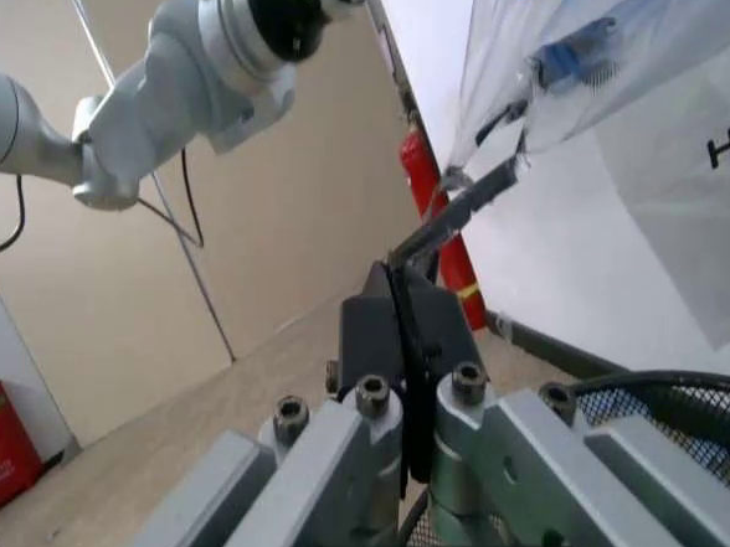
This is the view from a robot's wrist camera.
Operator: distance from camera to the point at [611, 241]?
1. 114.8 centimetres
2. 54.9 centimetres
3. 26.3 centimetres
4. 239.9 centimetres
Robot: 2
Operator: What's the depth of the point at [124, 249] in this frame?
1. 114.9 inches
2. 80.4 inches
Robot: 2
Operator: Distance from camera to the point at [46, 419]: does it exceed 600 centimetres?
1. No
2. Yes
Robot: 1
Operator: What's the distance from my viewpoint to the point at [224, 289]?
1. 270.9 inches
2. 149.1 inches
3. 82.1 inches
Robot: 3
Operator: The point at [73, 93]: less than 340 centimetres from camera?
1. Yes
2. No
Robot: 1
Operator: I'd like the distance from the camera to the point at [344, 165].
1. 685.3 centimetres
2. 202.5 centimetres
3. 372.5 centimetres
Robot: 2
